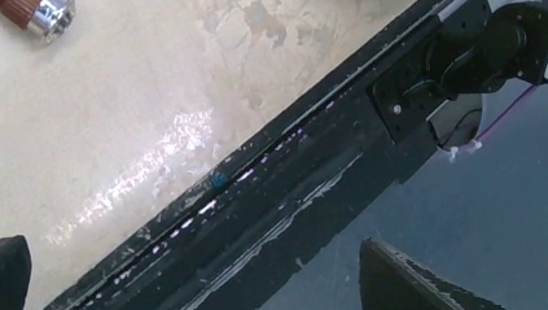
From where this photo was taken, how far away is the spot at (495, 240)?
It's 707 millimetres away.
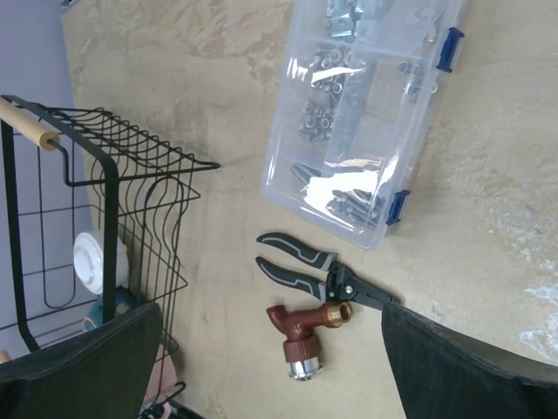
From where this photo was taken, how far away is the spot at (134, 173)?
It's 621 millimetres away.
